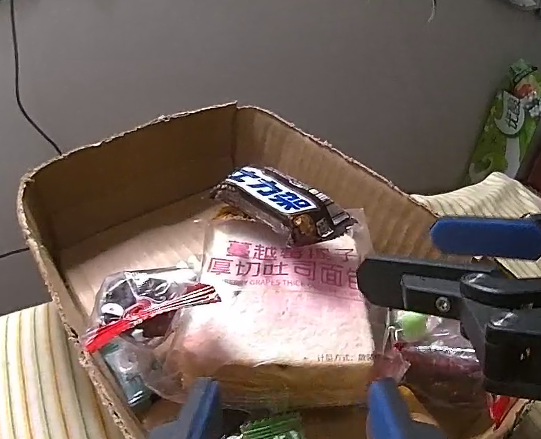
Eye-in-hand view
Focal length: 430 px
Is the camera closer to the cardboard box at pixel <139, 146> than to the point at <129, 61>? -> yes
please estimate depth for the green bag at pixel <511, 118>
[m] -> 0.725 meters
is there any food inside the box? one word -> Yes
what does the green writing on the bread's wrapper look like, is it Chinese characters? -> Chinese characters, but they're pink, not green.
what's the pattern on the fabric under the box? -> It has stripes on a cream-coloured background.
